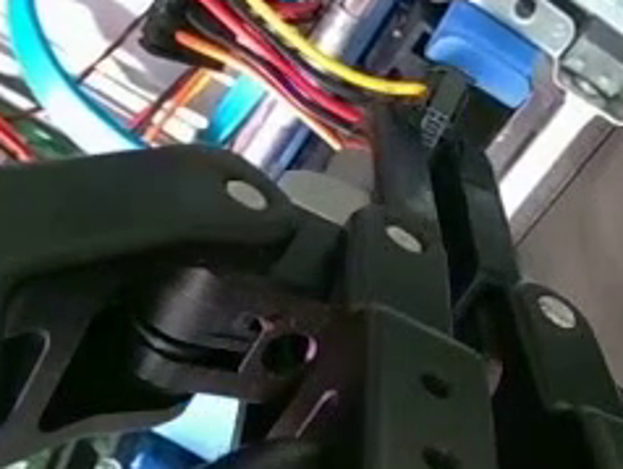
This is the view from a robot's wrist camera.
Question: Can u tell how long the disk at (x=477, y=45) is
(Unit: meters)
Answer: 0.017 meters

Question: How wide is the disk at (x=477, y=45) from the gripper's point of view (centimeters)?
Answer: 1.0 centimeters

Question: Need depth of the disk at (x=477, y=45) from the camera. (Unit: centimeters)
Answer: 15.6 centimeters

